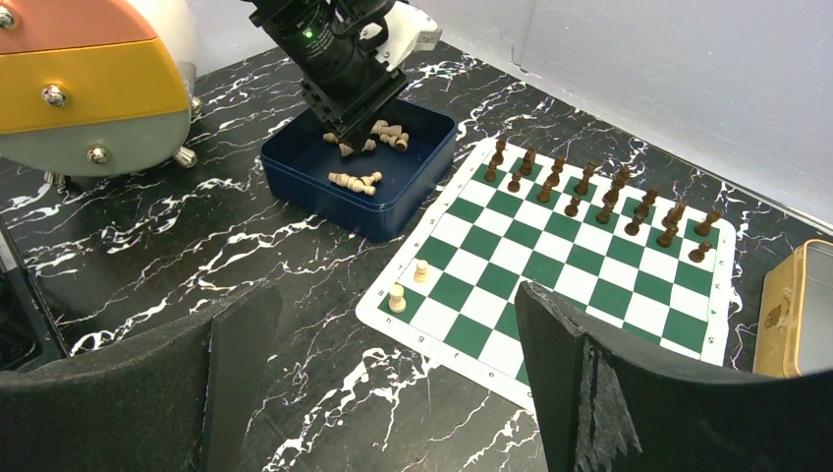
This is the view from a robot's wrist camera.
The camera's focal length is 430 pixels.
What distance lies between the small cream pawn seen at (x=397, y=292) and the tips of the gripper? Use mm. Tell me briefly.
Answer: The small cream pawn seen at (x=397, y=292) sits 260 mm from the gripper's fingertips.
